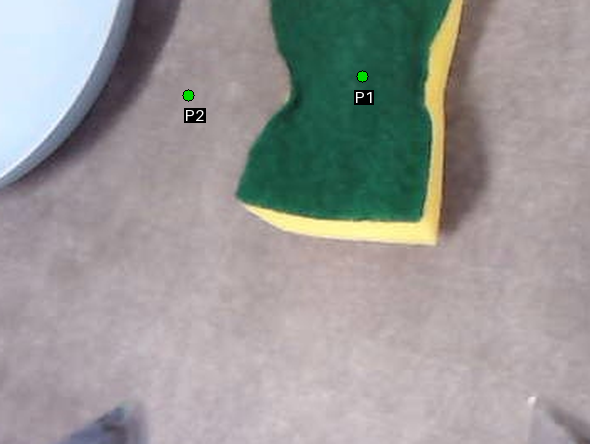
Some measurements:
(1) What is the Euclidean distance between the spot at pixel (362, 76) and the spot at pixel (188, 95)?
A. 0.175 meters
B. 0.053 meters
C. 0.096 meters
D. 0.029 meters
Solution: C. 0.096 meters
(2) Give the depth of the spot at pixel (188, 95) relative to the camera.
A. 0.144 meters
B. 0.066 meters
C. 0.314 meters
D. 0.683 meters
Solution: C. 0.314 meters
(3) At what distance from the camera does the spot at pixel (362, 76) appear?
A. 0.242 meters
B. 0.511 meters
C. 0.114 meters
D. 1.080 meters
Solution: A. 0.242 meters
